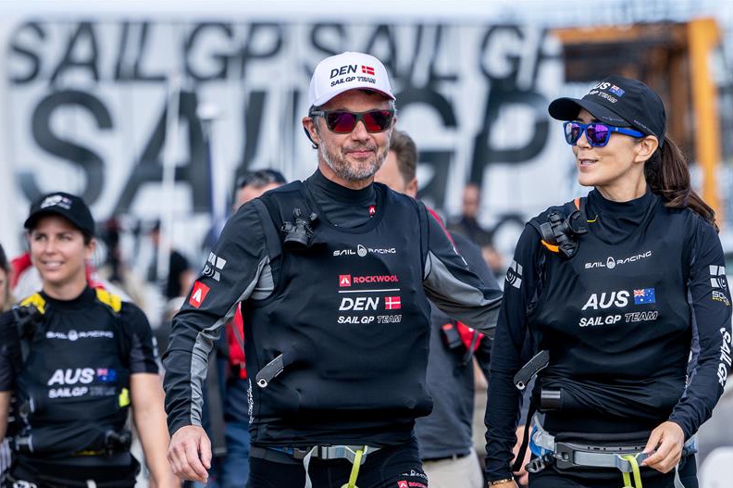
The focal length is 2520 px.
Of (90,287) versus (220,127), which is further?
(220,127)

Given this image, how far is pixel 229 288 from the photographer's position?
896cm

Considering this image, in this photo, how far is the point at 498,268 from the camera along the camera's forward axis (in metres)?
28.1

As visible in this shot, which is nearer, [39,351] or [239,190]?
[39,351]

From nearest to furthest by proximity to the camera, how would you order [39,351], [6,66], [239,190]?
1. [39,351]
2. [239,190]
3. [6,66]

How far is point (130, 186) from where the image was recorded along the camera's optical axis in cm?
3453

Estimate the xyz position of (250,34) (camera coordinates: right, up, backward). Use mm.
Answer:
(-1661, 2992, -36094)

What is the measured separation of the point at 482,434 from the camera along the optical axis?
16515 millimetres

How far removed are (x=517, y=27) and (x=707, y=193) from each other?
9943mm

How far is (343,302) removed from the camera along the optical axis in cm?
893

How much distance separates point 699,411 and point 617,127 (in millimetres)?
1234

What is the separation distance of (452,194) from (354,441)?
2754 centimetres

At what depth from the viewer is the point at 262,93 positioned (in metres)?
35.6

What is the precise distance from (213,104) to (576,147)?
2599cm

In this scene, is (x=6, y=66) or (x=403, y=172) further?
(x=6, y=66)

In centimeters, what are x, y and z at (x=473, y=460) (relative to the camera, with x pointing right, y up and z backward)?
(53, -108, -1259)

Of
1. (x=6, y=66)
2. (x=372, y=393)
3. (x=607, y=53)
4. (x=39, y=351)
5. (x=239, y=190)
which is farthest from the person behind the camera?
(x=607, y=53)

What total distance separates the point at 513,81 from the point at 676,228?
27702mm

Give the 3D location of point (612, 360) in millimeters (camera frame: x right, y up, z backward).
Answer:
(870, -413, -8930)

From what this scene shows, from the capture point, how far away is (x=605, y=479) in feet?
29.0

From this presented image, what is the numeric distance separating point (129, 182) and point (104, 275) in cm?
748

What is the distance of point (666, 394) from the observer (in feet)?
29.0

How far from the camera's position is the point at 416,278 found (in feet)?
30.5
